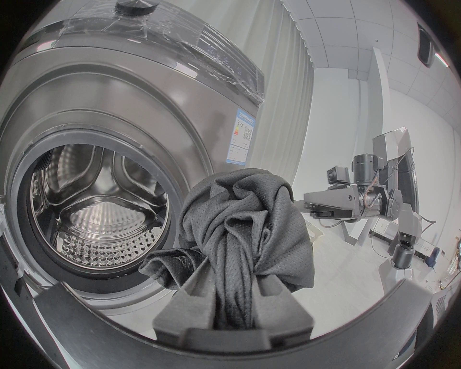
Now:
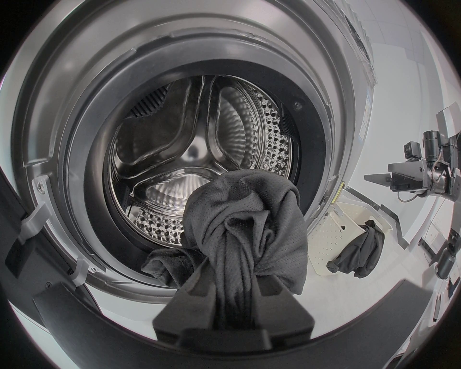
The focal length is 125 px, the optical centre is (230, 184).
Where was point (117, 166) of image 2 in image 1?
[46, 193]
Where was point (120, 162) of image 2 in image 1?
[48, 189]
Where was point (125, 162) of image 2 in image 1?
[52, 189]
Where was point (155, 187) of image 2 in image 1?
[77, 214]
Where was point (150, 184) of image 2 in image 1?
[72, 211]
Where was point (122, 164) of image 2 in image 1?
[50, 191]
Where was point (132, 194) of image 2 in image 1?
[59, 220]
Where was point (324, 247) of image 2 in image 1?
hidden
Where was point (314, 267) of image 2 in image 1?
hidden
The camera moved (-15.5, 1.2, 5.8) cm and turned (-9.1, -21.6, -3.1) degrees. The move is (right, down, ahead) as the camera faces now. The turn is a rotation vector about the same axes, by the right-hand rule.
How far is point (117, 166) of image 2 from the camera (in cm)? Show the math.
Match in image 1: (46, 193)
Lens distortion: too large to triangulate
Depth ~ 29.3 cm
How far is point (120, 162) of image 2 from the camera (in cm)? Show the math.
Match in image 1: (48, 189)
Lens distortion: too large to triangulate
Depth ~ 29.3 cm
